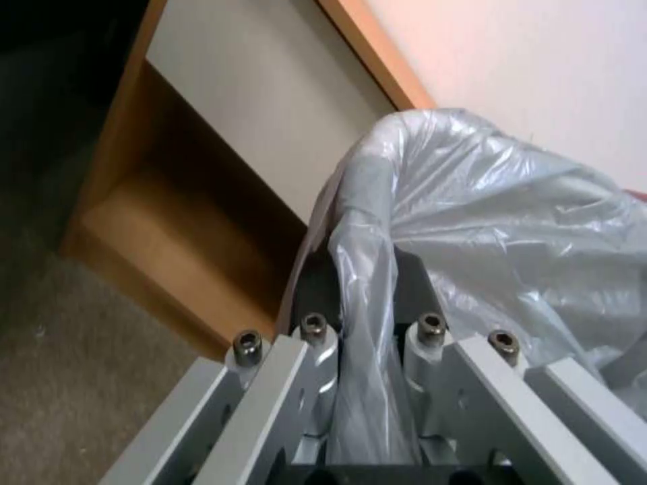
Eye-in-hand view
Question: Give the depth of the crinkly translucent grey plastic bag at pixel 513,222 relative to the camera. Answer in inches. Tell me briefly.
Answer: Roughly 5.7 in from the viewpoint.

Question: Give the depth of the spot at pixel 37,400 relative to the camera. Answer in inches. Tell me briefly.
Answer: Roughly 14.4 in from the viewpoint.

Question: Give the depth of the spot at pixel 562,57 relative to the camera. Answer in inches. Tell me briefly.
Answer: Roughly 23.5 in from the viewpoint.

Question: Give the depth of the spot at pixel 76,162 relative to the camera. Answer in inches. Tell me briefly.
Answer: Roughly 20.5 in from the viewpoint.

